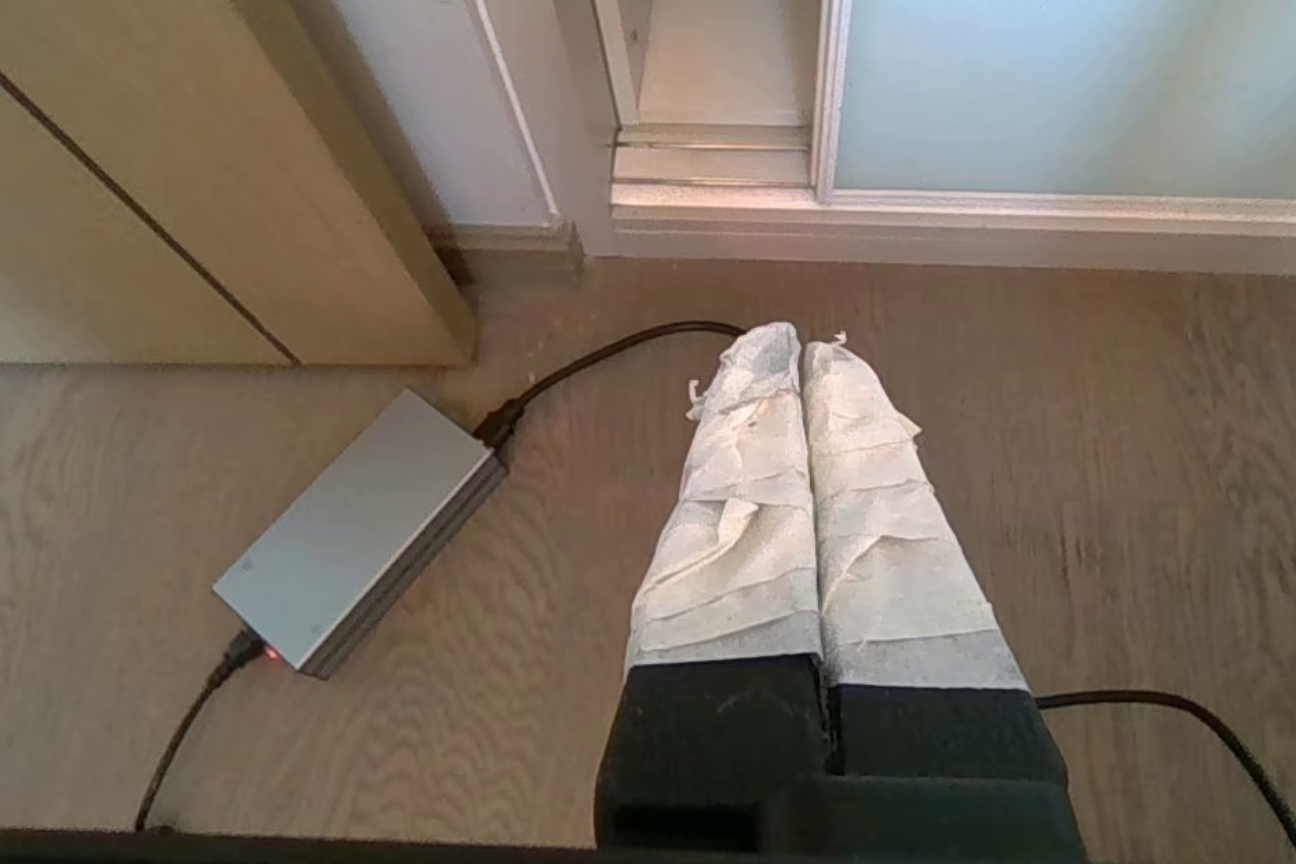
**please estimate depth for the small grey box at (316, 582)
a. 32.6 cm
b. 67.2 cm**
b.

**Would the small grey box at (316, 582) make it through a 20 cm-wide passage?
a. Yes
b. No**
a.

